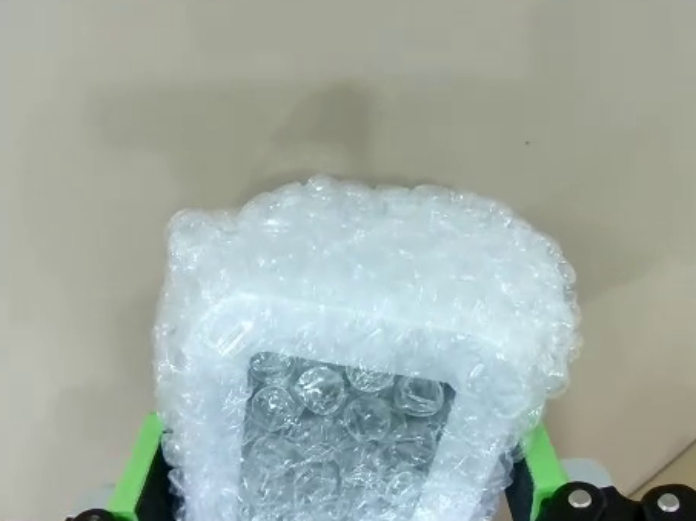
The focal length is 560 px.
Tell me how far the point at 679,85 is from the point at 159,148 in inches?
6.69

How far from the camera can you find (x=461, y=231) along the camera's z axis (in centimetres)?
11.5

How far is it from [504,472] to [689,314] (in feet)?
0.410

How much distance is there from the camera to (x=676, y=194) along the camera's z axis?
17.2 cm

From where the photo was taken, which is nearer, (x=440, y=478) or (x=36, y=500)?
(x=440, y=478)

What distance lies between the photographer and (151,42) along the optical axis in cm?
14.3

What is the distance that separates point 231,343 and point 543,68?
12.3 cm

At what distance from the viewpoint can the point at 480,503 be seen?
0.369 ft

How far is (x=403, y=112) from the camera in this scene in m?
0.156

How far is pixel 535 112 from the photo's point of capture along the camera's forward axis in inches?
6.27

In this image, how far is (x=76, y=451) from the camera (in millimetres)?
176

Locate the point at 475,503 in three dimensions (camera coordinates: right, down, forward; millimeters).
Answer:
(28, 53, 112)

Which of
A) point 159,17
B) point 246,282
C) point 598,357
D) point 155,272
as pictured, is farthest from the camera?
point 598,357

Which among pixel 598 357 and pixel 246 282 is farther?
pixel 598 357

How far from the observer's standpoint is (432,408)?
0.334 ft

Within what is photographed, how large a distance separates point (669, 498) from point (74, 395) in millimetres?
174

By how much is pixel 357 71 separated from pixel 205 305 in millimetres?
86

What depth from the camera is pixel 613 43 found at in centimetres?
15.5

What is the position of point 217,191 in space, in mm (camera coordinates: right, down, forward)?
(-37, -20, 156)

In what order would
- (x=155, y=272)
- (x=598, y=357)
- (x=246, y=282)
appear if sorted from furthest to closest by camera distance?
(x=598, y=357)
(x=155, y=272)
(x=246, y=282)

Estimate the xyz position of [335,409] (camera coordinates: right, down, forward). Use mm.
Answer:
(-2, 28, 102)

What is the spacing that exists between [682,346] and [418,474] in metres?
0.143

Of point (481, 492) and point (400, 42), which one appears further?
point (400, 42)
